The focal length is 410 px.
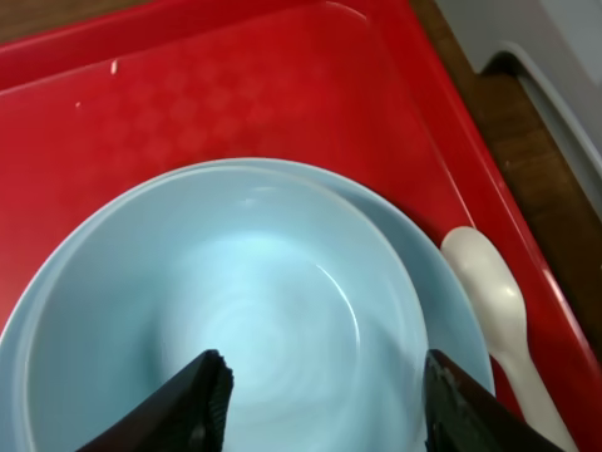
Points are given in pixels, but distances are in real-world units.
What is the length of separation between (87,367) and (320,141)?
0.136 metres

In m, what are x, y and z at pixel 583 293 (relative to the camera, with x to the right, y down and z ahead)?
(0.126, 0.030, 0.172)

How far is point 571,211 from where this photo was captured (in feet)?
0.598

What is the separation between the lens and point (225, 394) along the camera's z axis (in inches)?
3.77

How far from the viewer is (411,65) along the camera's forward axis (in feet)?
0.648

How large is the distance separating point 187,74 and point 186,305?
118mm

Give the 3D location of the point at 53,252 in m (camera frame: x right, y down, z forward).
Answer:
(-0.101, 0.011, 0.173)

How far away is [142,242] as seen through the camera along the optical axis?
0.552ft

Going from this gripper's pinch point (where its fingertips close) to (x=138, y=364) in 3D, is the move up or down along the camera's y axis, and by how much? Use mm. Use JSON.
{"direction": "down", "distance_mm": 22}

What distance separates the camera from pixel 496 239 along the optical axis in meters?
0.173

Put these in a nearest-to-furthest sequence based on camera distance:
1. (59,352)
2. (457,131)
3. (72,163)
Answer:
(59,352) < (457,131) < (72,163)

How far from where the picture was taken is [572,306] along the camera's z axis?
6.70 inches

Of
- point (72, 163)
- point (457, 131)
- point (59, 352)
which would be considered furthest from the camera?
point (72, 163)

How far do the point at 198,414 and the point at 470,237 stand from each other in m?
0.136

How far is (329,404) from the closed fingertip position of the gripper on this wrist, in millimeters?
77

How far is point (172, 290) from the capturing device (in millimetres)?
177

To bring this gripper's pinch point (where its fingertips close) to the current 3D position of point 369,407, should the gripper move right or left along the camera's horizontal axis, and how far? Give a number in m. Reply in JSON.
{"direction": "right", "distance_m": 0.022}

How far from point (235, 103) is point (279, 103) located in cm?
2.2

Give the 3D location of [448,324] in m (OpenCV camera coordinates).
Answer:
(0.057, 0.038, 0.152)

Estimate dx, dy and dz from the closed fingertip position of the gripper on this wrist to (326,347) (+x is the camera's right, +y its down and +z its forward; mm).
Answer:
(6, 16, 73)

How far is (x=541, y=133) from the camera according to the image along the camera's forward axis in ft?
0.635

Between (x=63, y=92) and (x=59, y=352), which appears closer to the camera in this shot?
(x=59, y=352)

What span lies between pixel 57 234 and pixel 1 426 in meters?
0.079

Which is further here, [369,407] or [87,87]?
[87,87]

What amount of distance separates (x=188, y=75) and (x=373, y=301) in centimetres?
14.7

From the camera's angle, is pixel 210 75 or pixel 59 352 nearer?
pixel 59 352

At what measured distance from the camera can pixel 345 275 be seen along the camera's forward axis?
0.173 meters
